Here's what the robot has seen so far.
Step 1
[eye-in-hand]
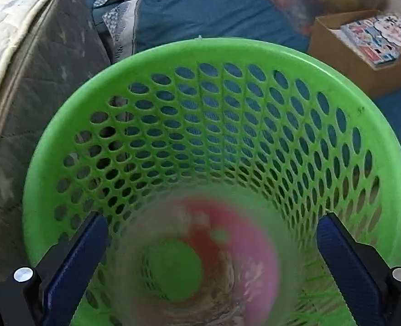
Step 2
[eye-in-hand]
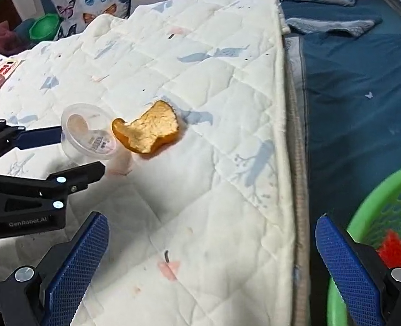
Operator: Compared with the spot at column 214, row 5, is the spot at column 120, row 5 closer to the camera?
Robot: No
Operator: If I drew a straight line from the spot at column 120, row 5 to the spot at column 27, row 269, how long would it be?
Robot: 1681 mm
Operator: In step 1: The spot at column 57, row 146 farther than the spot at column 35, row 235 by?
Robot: 42 mm
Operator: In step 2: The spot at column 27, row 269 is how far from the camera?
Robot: 73 mm
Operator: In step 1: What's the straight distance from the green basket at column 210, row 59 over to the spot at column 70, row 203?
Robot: 175 mm
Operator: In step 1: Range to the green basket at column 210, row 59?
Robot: 247 mm
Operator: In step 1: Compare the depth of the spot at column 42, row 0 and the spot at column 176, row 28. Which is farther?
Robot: The spot at column 176, row 28
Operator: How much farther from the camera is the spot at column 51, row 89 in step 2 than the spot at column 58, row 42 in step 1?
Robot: 121 mm
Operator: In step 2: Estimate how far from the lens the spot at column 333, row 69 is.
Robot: 723 mm
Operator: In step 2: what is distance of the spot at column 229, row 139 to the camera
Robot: 248 mm
